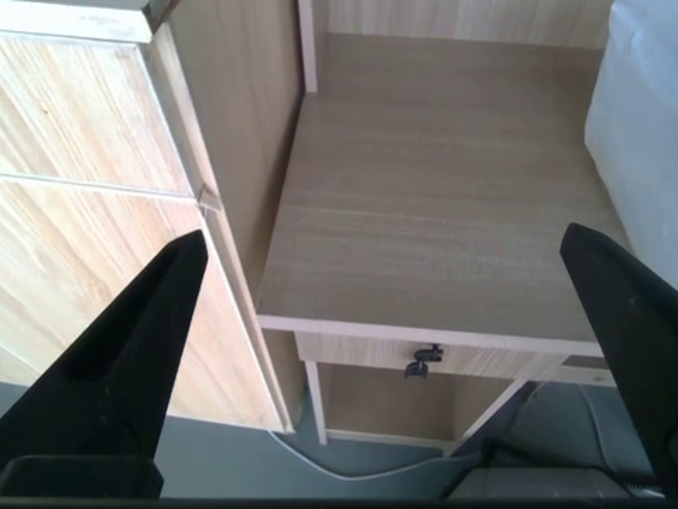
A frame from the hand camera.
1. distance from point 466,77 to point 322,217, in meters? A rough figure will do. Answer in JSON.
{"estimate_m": 0.32}
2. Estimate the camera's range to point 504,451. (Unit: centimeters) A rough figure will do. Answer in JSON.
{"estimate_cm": 103}
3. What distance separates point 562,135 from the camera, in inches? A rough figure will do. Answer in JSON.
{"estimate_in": 23}
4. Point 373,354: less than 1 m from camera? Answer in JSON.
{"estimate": true}
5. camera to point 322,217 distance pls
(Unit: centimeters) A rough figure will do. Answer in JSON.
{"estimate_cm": 50}
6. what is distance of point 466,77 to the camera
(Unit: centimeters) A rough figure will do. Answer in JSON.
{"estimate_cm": 65}
